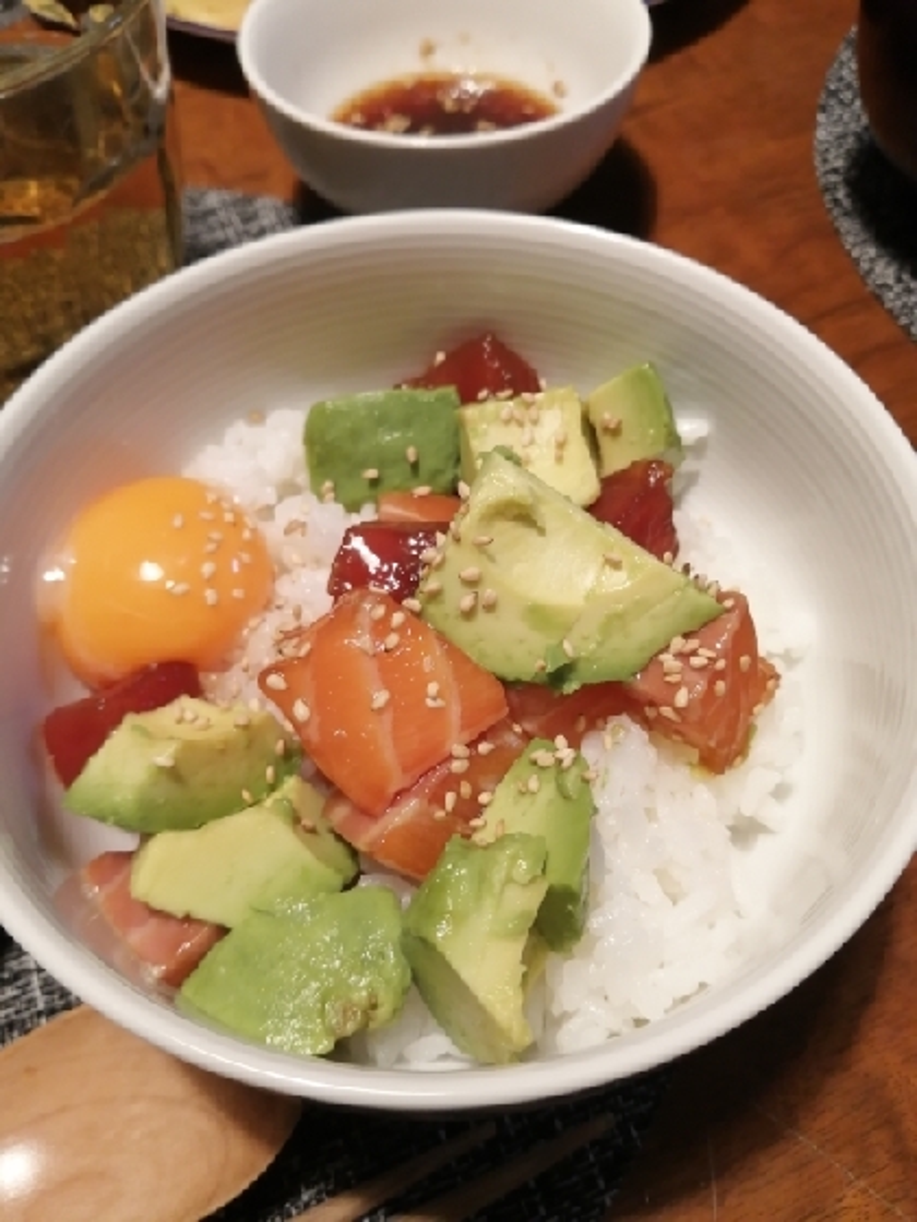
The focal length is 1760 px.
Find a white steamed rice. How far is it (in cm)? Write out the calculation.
Pixel: (638, 782)
Edge pixels: (232, 428), (736, 965)
Size in pixels = sqrt((736 - 232)^2 + (965 - 428)^2) = 736 px
Actual size ≈ 12.0 cm
Depth = focal length * actual size / size in pixels = 1760 * 12.0 / 736 = 28.7 cm
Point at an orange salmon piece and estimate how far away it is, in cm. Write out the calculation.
Pixel: (380, 697)
Edge pixels: (263, 671), (490, 725)
Size in pixels = sqrt((490 - 263)^2 + (725 - 671)^2) = 233 px
Actual size ≈ 3.7 cm
Depth = focal length * actual size / size in pixels = 1760 * 3.7 / 233 = 27.9 cm
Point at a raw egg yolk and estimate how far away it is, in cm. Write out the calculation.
Pixel: (156, 579)
Edge pixels: (51, 625), (258, 533)
Size in pixels = sqrt((258 - 51)^2 + (625 - 533)^2) = 227 px
Actual size ≈ 4.0 cm
Depth = focal length * actual size / size in pixels = 1760 * 4.0 / 227 = 31.0 cm
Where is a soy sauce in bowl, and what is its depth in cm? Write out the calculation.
Pixel: (444, 105)
Edge pixels: (332, 114), (562, 90)
Size in pixels = sqrt((562 - 332)^2 + (114 - 90)^2) = 231 px
Actual size ≈ 5.2 cm
Depth = focal length * actual size / size in pixels = 1760 * 5.2 / 231 = 39.6 cm
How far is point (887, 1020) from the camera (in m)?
0.275
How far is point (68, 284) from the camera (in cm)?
33.8
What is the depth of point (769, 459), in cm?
31.8
